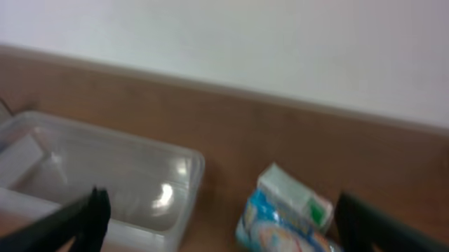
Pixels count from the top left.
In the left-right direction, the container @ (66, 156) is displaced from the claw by 29 centimetres to the left.
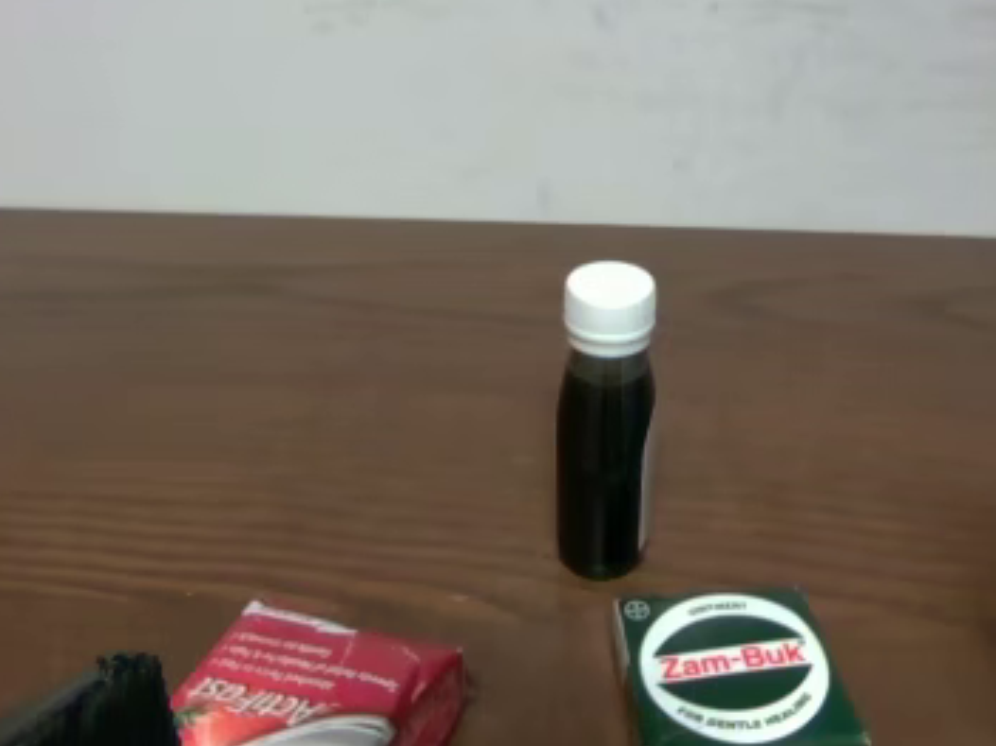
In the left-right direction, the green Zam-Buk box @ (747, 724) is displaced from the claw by 5 centimetres to the right.
